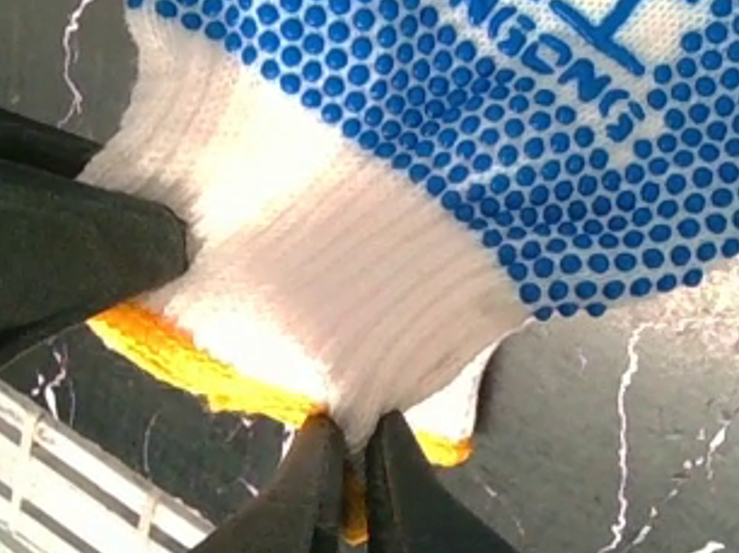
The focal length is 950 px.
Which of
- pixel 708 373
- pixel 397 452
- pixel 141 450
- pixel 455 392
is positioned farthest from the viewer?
pixel 141 450

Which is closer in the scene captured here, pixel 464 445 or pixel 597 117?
pixel 597 117

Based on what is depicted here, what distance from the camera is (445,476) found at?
0.761ft

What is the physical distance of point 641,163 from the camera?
0.14 m

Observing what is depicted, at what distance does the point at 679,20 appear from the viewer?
0.14 m

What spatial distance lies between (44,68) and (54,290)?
0.11 m

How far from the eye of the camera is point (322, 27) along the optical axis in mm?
150

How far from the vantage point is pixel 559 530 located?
223mm

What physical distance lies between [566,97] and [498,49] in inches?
0.51

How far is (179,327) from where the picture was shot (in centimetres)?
15.0

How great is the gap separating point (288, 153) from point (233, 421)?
0.12 meters

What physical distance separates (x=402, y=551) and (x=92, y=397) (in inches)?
8.46

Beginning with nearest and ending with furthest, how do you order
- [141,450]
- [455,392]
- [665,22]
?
[665,22], [455,392], [141,450]

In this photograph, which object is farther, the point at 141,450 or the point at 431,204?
the point at 141,450

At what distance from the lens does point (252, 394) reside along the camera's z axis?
0.14m

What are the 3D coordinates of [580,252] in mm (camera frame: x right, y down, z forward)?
(32, -4, 145)

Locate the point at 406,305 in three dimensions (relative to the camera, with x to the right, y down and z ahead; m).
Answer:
(0.006, 0.004, 0.142)

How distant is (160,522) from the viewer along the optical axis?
0.29 m

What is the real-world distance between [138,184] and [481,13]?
6.0 cm

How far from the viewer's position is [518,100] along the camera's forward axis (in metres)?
0.15

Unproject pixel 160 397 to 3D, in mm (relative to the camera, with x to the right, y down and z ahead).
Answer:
(-59, 34, 269)

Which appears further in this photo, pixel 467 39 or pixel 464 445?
pixel 464 445
